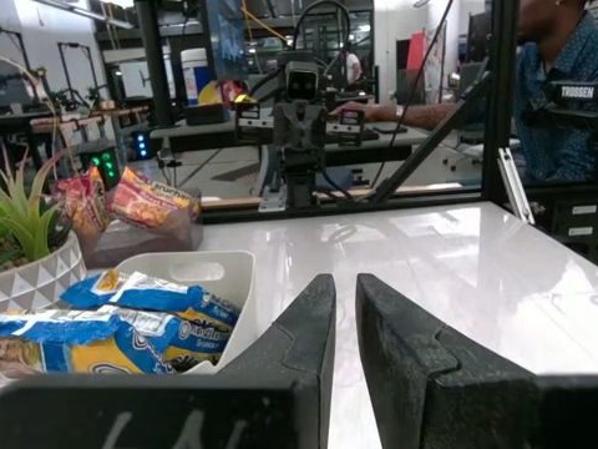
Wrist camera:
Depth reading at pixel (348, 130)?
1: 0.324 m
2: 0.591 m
2: 0.591 m
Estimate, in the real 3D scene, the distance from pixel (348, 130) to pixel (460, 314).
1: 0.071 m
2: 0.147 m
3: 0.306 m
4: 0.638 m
3: 0.306 m
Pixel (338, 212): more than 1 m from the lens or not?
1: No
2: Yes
1: No
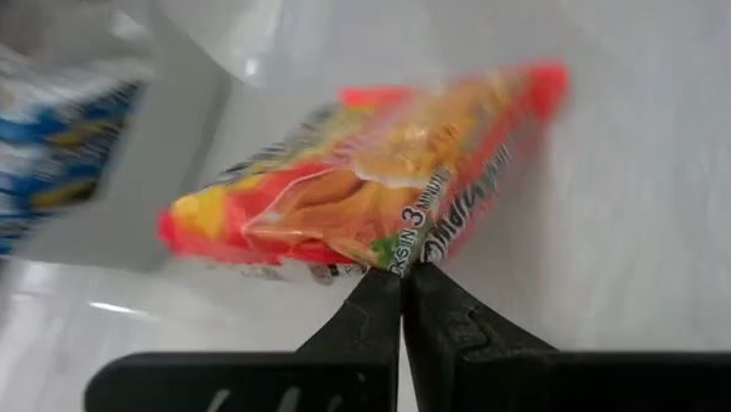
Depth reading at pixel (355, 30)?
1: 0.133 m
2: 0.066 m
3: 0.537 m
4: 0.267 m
4: 0.267 m
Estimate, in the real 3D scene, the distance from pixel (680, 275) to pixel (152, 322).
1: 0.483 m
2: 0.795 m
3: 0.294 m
3: 0.294 m
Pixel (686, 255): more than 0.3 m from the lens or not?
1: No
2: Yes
1: No
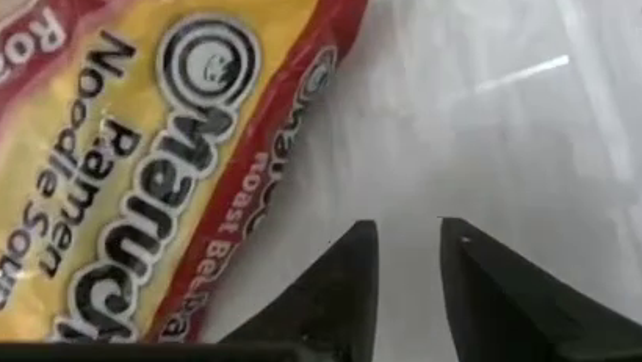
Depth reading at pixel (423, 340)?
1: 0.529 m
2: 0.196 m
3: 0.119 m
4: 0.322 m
3: 0.119 m
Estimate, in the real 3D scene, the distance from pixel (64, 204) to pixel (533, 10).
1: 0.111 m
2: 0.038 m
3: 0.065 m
1: 0.111 m
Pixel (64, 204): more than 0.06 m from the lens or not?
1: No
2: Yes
2: Yes
